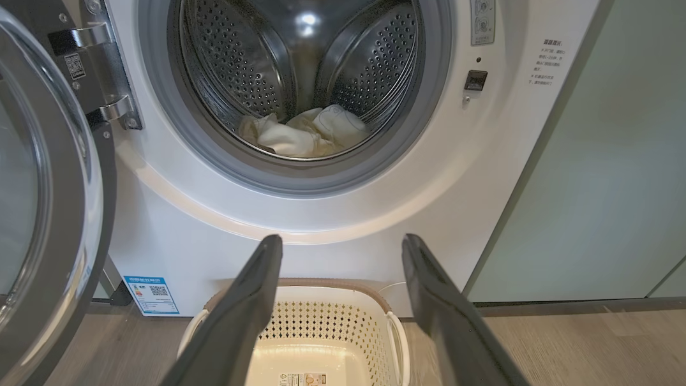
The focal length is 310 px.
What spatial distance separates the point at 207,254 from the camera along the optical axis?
473mm

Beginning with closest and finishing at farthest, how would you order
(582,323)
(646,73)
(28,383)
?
(28,383) < (646,73) < (582,323)

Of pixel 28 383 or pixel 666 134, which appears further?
pixel 666 134

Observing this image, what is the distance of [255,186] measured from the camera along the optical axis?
42.2cm

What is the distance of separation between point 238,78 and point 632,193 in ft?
2.28

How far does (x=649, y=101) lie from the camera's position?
13.71 inches

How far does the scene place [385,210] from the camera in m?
0.45

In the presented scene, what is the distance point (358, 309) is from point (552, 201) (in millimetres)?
341

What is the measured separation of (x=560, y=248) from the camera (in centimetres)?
49.7

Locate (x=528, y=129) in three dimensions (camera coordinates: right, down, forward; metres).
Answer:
(0.218, -0.075, 0.363)

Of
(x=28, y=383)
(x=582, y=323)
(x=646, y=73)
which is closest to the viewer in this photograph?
(x=28, y=383)

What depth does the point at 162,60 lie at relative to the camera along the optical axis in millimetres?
316

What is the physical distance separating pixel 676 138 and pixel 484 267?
31.1 cm

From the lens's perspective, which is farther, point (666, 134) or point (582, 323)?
point (582, 323)

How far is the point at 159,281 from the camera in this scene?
51.2 cm

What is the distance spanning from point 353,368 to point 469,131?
1.430 ft

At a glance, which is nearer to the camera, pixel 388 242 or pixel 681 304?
pixel 388 242

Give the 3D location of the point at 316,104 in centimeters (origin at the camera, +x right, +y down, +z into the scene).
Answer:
(-5.9, -19.3, 68.7)

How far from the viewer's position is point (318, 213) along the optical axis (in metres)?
0.45

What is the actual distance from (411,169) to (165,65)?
1.010ft

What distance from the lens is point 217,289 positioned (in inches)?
20.75

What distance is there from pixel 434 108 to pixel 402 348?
306 millimetres

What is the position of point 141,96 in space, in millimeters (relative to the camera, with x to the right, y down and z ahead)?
(-221, -107, 337)
